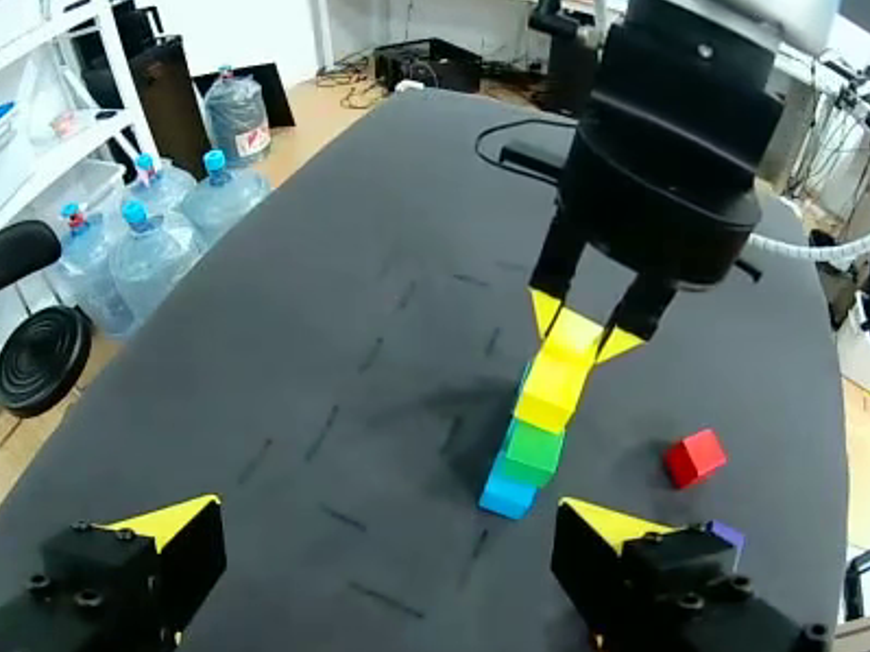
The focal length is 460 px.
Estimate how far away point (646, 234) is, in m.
0.12
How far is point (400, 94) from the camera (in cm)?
67.8
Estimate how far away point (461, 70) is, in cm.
224.0
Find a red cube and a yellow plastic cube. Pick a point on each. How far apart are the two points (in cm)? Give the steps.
Red cube: pixel (698, 456), depth ≈ 25.6 cm
Yellow plastic cube: pixel (552, 387), depth ≈ 23.3 cm
Gap across the image ≈ 13.8 cm
Depth gap = 25.6 − 23.3 = 2.3 cm
Total distance = √(gap across the image² + depth gap²) = √(13.8² + 2.3²) = 14.0 cm
